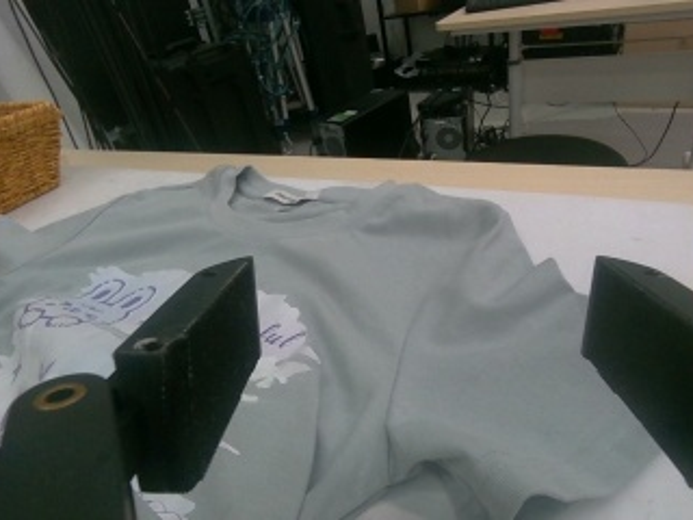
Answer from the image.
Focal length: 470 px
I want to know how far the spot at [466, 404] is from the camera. Approx. 19.7 cm
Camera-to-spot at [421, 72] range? Approx. 277.6 cm
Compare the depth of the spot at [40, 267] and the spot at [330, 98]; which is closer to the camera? The spot at [40, 267]
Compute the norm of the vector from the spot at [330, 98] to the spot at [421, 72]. Approx. 69.1 cm
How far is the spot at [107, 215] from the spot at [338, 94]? Approx. 218.9 cm
